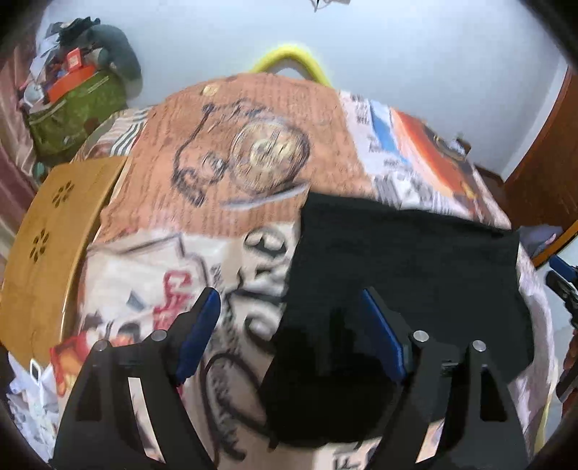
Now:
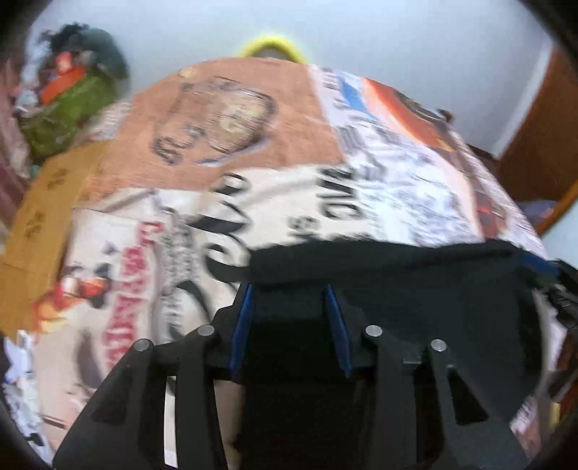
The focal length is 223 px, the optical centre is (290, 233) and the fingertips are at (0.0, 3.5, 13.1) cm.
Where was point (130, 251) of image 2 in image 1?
[155, 305]
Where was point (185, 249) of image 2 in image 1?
[223, 315]
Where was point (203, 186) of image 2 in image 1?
[232, 234]
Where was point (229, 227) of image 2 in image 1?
[268, 294]
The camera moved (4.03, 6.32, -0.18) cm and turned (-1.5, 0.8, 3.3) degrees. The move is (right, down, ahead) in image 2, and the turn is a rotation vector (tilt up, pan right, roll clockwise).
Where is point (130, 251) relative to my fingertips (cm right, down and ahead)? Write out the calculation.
Match in image 1: (155, 305)
Lens distortion: too large to triangulate
Estimated depth ≈ 20.5 cm
Right of the camera ≈ -18.2 cm
Down from the camera ≈ 2.1 cm
From the fingertips = (right, down, depth) - fingertips = (-18.2, 2.1, 20.5) - (0.0, 3.5, 13.1) = (-18.2, -1.4, 7.4) cm
Is that point where the fingertips would close? no
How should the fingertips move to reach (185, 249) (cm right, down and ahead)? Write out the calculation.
Match in image 1: (223, 315)
Lens distortion: too large to triangulate
Estimated depth ≈ 20.1 cm
Right of the camera ≈ -10.3 cm
Down from the camera ≈ 1.6 cm
From the fingertips = (right, down, depth) - fingertips = (-10.3, 1.6, 20.1) - (0.0, 3.5, 13.1) = (-10.3, -1.9, 7.0) cm
Is that point where the fingertips would close? no
